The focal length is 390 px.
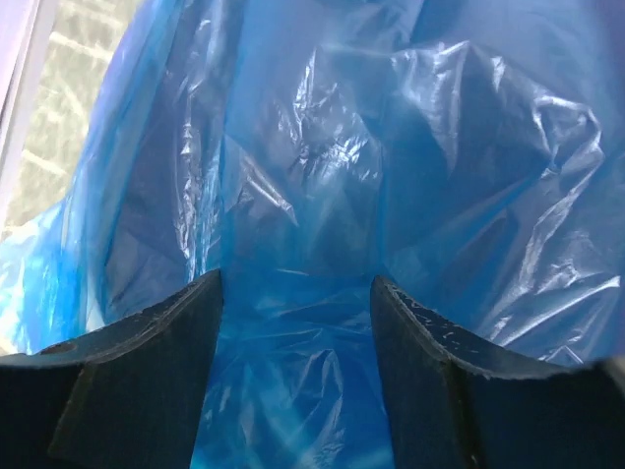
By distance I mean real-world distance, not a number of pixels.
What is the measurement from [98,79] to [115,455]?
0.495 m

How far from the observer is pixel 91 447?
2.56 inches

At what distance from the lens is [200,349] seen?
121 millimetres

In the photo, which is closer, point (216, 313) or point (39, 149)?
point (216, 313)

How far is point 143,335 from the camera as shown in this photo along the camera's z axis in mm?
85

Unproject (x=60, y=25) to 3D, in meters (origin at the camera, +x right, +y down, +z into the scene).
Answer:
(-0.309, -0.257, 0.469)

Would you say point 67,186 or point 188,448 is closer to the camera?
point 188,448

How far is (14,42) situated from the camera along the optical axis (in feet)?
1.532

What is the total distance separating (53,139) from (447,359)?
52.1 cm

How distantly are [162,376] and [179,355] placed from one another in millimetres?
11

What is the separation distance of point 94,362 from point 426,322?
0.072m

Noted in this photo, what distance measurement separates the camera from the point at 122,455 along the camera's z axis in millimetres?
74

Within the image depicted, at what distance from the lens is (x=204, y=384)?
12.6 centimetres

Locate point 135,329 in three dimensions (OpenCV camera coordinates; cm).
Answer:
(-4.1, 2.2, 8.9)

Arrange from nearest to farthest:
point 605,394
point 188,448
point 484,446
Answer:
point 605,394
point 484,446
point 188,448

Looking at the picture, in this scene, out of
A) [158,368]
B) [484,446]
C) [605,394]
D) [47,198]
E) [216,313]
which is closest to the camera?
[605,394]

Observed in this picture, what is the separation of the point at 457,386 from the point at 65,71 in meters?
0.557

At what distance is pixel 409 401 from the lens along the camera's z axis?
0.302 feet

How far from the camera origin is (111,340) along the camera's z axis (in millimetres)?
81

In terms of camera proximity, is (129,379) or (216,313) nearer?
(129,379)

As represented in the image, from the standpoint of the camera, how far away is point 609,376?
0.035 meters

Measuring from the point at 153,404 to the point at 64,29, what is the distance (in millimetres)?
549

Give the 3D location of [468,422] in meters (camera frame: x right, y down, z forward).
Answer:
(0.024, 0.029, 0.059)
